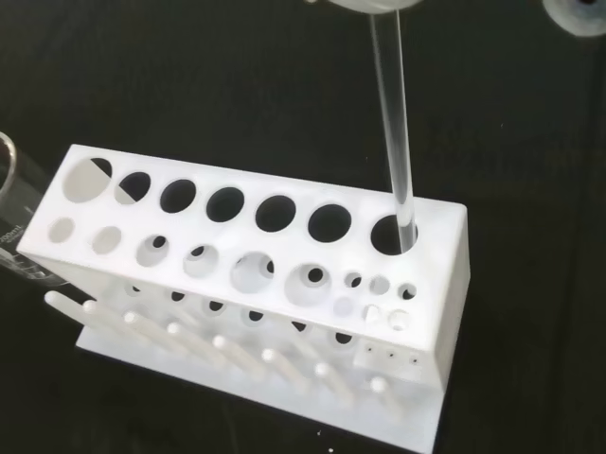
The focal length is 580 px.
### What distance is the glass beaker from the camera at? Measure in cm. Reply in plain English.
Seen from the camera, the glass beaker lies at a depth of 34.5 cm.

